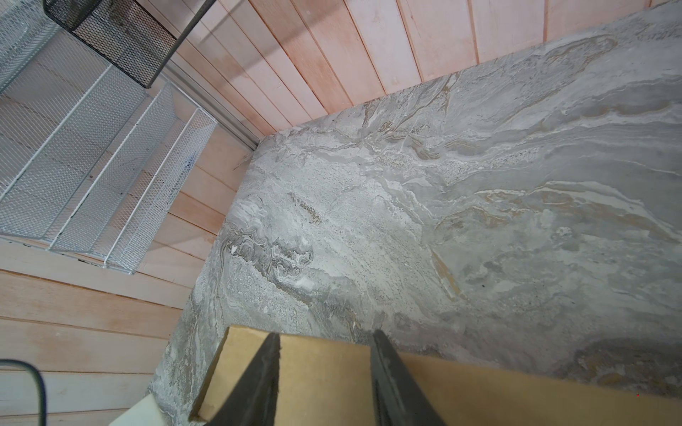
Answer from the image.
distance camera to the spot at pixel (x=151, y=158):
53 centimeters
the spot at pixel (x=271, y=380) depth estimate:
7 centimeters
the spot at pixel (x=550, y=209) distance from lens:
21 centimeters
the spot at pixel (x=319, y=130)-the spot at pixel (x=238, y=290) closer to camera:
the spot at pixel (x=238, y=290)
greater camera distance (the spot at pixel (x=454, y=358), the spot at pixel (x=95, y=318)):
the spot at pixel (x=95, y=318)
